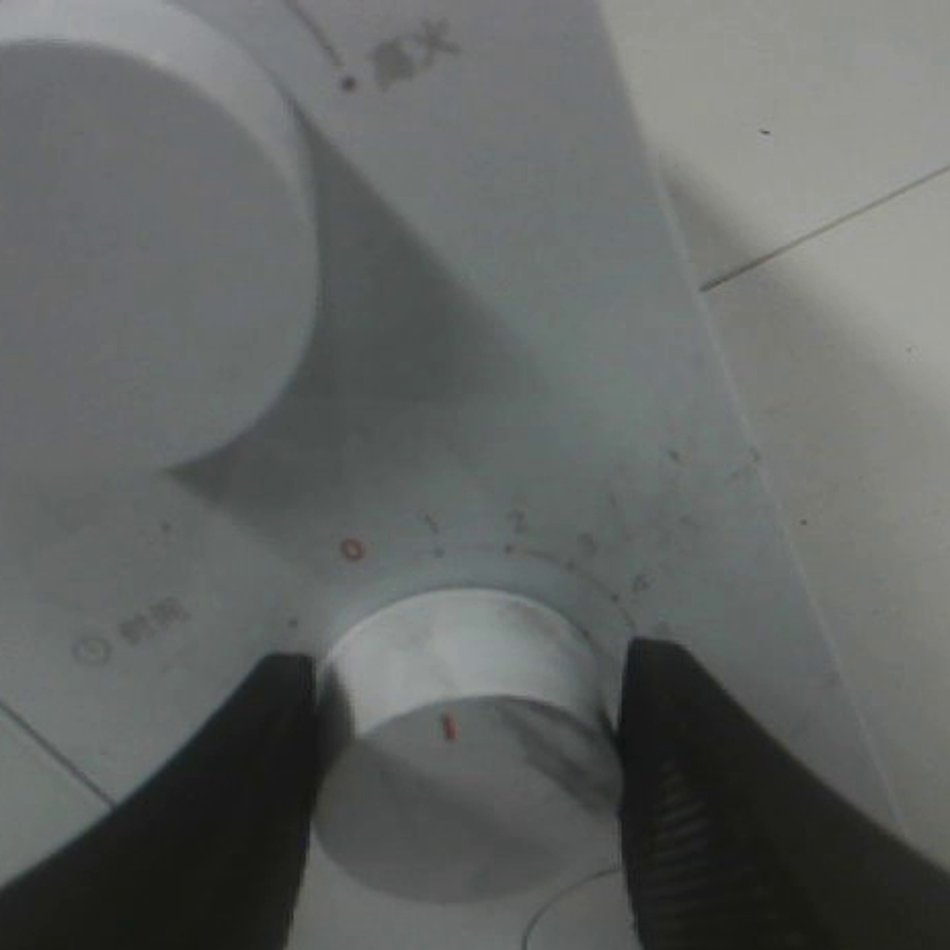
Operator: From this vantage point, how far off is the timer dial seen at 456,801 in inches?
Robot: Roughly 4.4 inches from the viewpoint.
